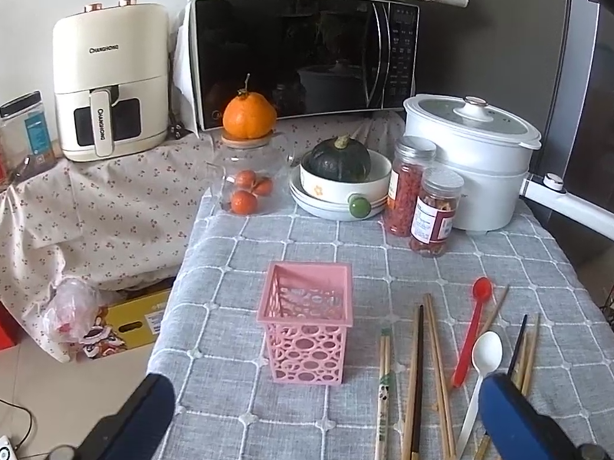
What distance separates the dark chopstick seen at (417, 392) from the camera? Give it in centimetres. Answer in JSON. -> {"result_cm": 33.6}
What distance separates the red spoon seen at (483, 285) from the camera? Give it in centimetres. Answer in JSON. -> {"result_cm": 45.6}
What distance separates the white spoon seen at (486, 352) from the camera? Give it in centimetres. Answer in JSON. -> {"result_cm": 36.9}
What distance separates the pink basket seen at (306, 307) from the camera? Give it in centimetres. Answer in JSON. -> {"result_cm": 36.6}
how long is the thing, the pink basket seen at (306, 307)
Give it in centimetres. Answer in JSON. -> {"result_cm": 11.7}
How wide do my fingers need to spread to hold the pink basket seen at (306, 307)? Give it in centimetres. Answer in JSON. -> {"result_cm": 7.2}
